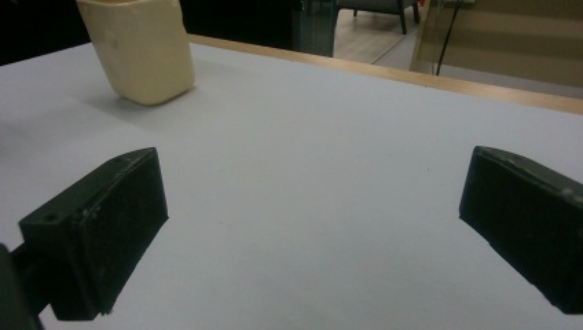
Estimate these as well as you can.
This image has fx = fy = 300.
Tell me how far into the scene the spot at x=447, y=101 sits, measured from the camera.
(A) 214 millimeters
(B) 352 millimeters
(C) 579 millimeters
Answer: B
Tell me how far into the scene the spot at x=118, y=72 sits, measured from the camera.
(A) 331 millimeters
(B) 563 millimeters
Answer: A
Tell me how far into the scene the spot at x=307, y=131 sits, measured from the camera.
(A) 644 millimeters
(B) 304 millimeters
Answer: B
